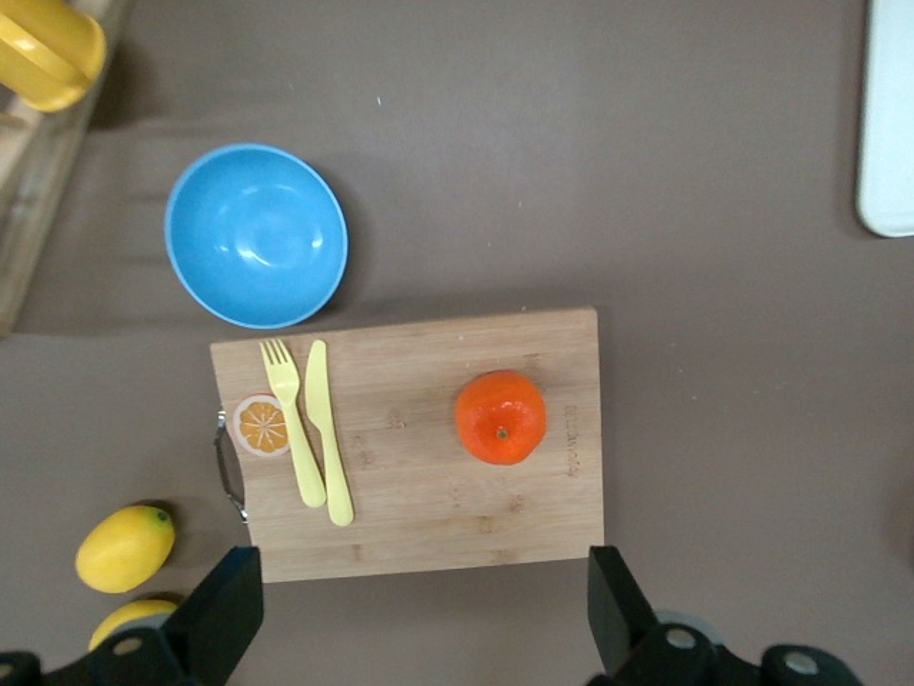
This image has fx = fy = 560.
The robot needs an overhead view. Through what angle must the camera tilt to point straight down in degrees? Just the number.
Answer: 13
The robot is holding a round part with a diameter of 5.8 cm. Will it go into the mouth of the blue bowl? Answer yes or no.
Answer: yes
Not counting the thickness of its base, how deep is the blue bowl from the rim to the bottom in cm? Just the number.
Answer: 4.1
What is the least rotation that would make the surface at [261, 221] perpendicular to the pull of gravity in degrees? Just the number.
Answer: 11
